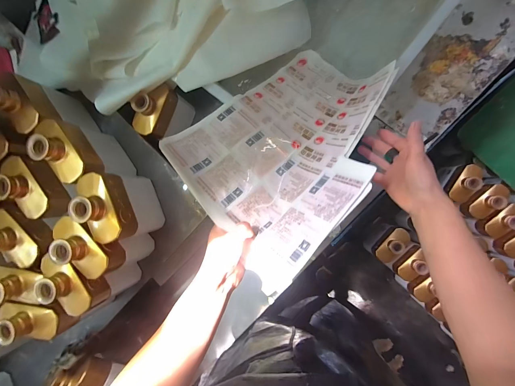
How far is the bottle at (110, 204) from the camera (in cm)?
42.8
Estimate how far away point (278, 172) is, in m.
0.389
